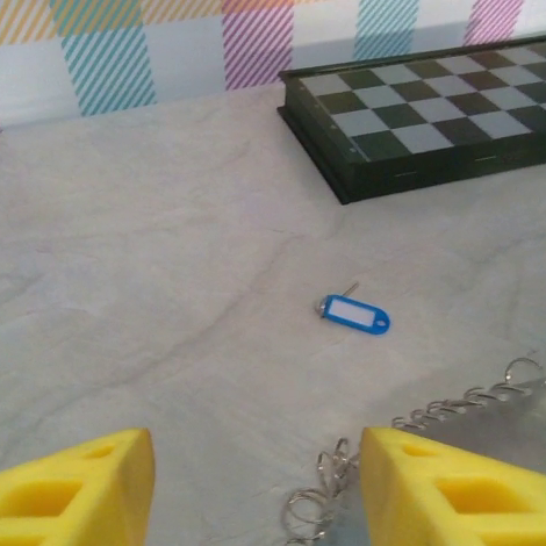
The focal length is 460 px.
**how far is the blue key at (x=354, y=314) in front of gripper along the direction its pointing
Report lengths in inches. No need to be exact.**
8 in.

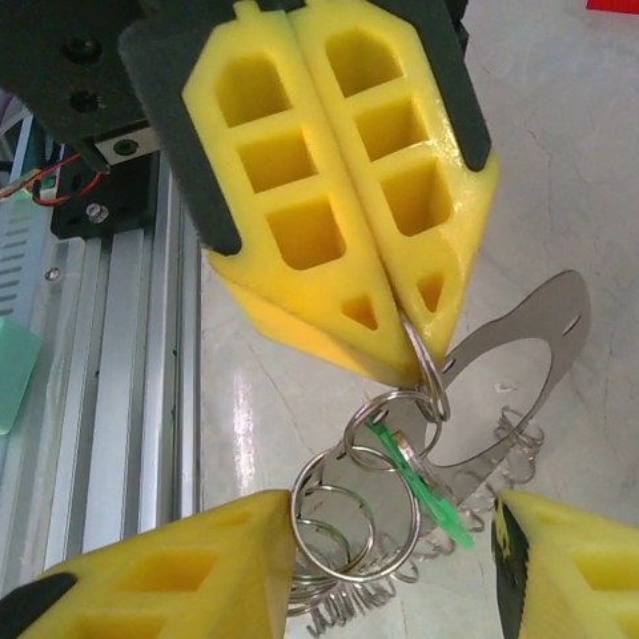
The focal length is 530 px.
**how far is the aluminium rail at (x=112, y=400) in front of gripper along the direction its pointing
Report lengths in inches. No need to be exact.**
7 in.

